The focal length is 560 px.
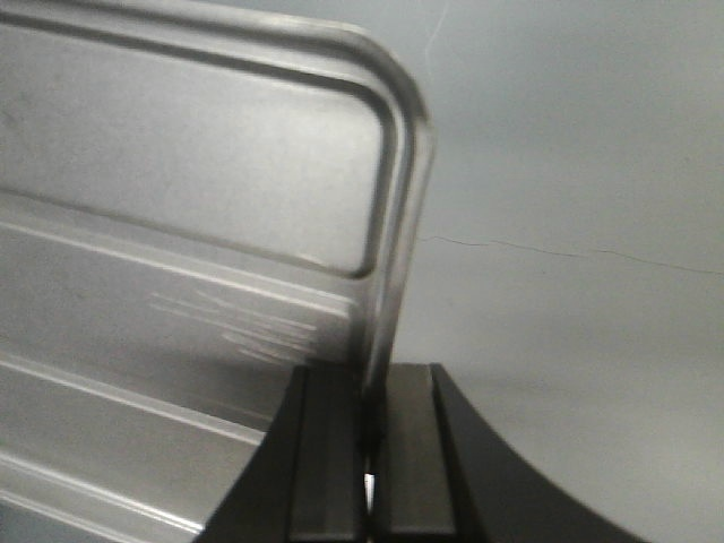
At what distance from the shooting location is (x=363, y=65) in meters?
0.097

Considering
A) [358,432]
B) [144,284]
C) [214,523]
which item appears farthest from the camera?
[144,284]

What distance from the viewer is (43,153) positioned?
120 millimetres

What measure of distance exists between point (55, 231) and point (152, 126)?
0.116 ft

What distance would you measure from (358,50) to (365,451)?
0.069 m

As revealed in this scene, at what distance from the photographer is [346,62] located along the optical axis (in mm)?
97

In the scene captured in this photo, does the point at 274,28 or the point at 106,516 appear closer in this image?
the point at 274,28

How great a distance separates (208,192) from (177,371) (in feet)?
0.146

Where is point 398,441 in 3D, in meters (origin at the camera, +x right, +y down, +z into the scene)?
(0.006, 0.030, 0.089)

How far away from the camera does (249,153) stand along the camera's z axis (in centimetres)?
10.9

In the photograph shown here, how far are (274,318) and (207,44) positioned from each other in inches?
2.13

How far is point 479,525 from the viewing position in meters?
0.065

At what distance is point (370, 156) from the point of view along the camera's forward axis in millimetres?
103

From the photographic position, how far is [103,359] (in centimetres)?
13.4

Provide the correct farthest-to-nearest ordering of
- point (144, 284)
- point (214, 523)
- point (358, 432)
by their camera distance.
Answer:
point (144, 284) > point (358, 432) > point (214, 523)

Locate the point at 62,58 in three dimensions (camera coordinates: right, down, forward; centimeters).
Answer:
(-6.0, -3.9, 11.3)

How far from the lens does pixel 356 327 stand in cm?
11.2

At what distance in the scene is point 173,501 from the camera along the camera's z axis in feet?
0.482

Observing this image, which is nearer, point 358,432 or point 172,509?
point 358,432

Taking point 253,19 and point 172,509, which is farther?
point 172,509

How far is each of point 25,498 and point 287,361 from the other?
9.9 centimetres

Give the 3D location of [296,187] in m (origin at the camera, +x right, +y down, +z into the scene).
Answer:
(-0.012, -0.013, 0.108)

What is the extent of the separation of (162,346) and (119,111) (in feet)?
0.170
